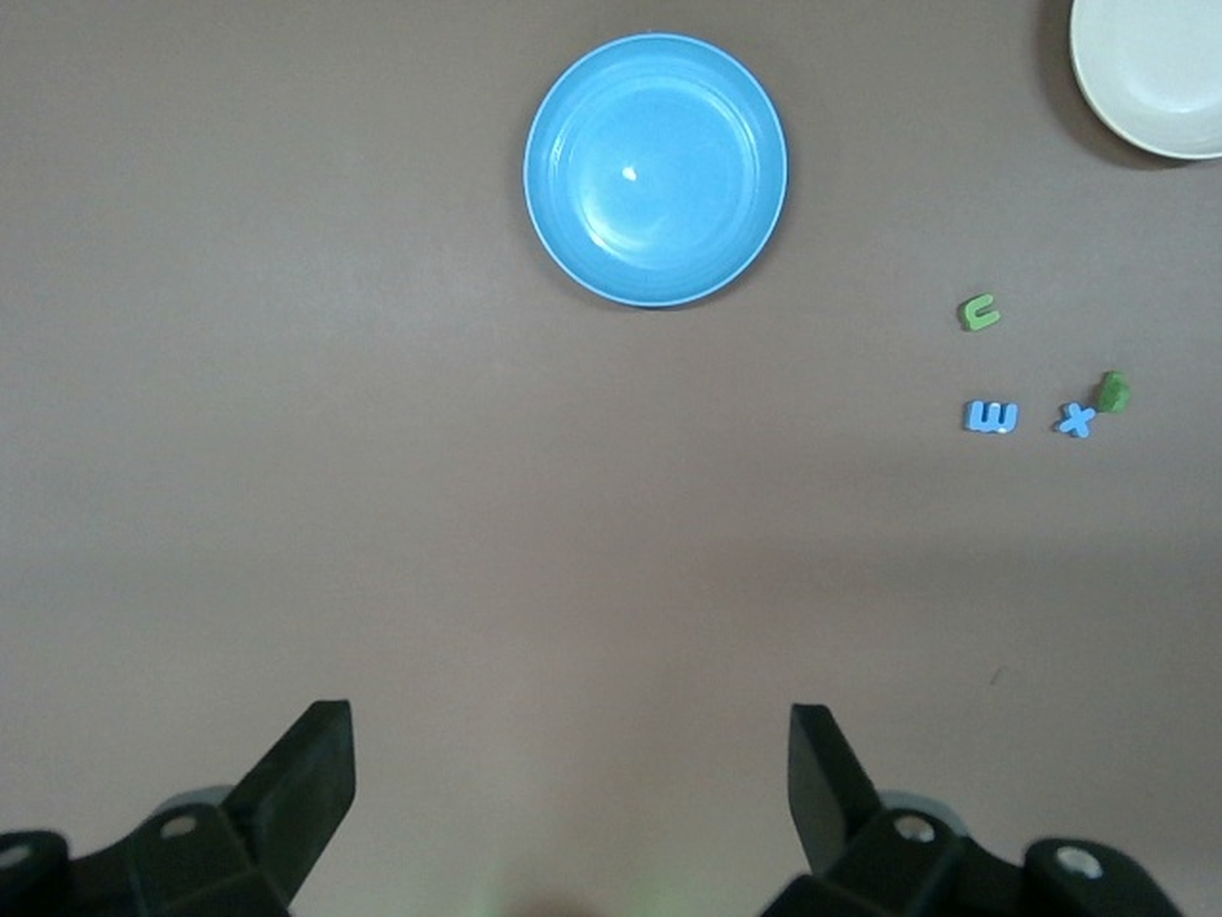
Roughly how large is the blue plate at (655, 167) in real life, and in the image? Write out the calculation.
Physical span ≈ 19.8 cm
Opposite edges: (560, 264), (749, 75)
Apparent span = sqrt((749 - 560)^2 + (264 - 75)^2) = 267 px
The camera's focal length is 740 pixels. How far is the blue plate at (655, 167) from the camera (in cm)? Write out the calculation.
Depth = focal length * physical span / apparent span = 740 * 19.8 / 267 = 54.9 cm
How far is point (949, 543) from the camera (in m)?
0.617
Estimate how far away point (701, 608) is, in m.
0.634
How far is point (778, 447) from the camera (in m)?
0.611
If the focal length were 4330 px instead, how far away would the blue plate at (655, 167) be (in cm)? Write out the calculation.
Depth = focal length * physical span / apparent span = 4330 * 19.8 / 267 = 321.1 cm
